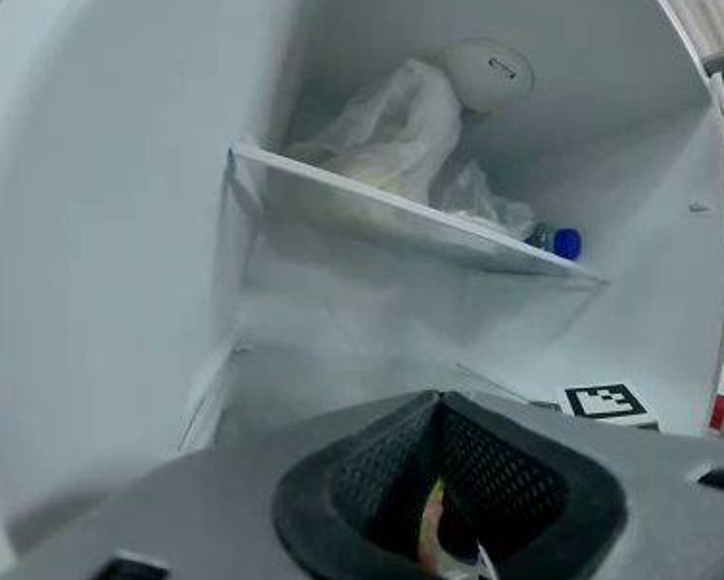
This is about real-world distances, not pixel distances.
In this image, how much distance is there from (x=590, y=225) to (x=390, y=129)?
0.290 meters

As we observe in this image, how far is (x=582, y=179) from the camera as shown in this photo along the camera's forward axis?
31.2cm

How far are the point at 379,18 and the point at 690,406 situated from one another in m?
0.521

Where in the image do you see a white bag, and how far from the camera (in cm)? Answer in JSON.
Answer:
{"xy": [394, 135], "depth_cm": 29.2}

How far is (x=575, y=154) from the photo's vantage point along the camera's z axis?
0.324 m

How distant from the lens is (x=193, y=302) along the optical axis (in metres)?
0.192

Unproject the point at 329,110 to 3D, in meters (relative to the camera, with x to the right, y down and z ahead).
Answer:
(-0.063, -0.276, 0.412)

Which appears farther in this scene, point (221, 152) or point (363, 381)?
point (363, 381)

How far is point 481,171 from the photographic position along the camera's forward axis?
12.18 inches

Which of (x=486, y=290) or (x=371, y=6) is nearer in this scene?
(x=371, y=6)

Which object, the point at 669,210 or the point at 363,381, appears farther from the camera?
the point at 363,381

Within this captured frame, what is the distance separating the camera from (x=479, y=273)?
0.516 meters

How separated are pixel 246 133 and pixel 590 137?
42.7 cm

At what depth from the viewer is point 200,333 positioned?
0.230 metres

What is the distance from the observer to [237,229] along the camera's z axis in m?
0.277

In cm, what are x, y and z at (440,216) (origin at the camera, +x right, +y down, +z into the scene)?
(5.6, -5.4, 20.1)

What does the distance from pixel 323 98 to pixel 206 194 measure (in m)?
0.337

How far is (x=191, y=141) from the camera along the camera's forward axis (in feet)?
0.374
